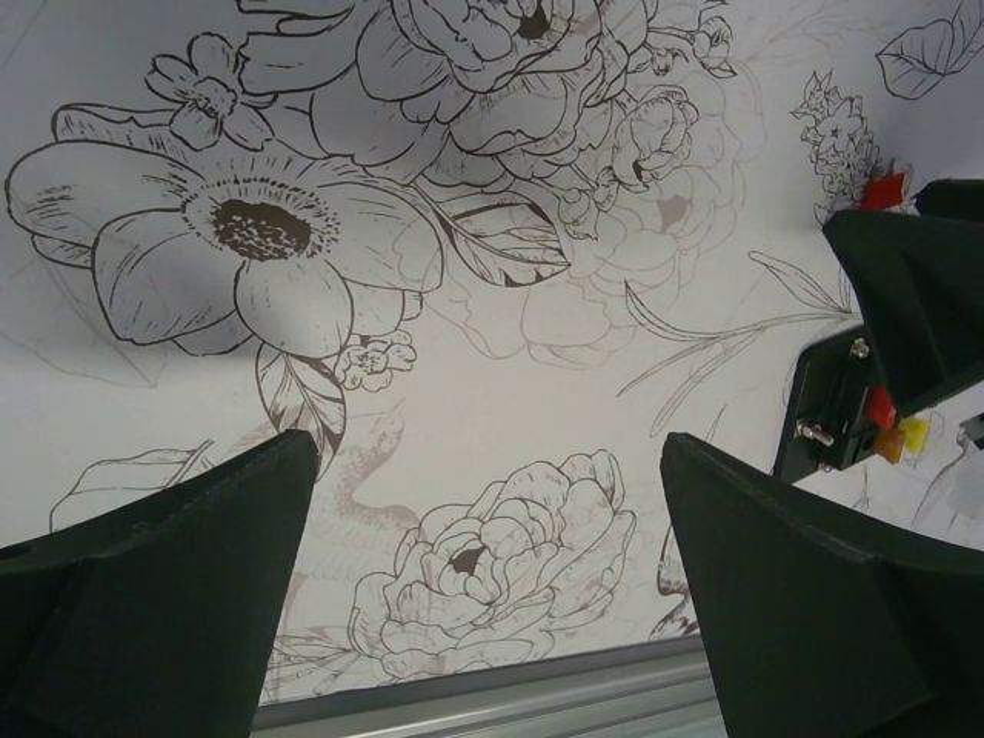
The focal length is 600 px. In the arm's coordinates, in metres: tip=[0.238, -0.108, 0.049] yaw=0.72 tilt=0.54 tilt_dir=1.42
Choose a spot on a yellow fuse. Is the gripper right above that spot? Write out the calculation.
Yellow fuse: pixel (917, 429)
Where the gripper would land: (408, 358)
Gap right in the picture ≈ 0.246 m
Gap up in the picture ≈ -0.084 m
Picture right, in the arm's axes = (cos(yaw), sin(yaw)) = (cos(0.72), sin(0.72)) = (0.752, 0.659)
Picture up, in the arm's axes = (-sin(yaw), cos(yaw)) = (-0.659, 0.752)
Move = gap right · picture right + gap up · picture up = 0.246 · (0.752, 0.659) + (-0.084) · (-0.659, 0.752) = (0.240, 0.099) m
New position = tip + move = (0.238, -0.108) + (0.240, 0.099) = (0.478, -0.009) m
Length of the move = √(0.240² + 0.099²) = 0.260 m
Lined up (within 0.02 m)? 0.260 ≥ 0.02, so no
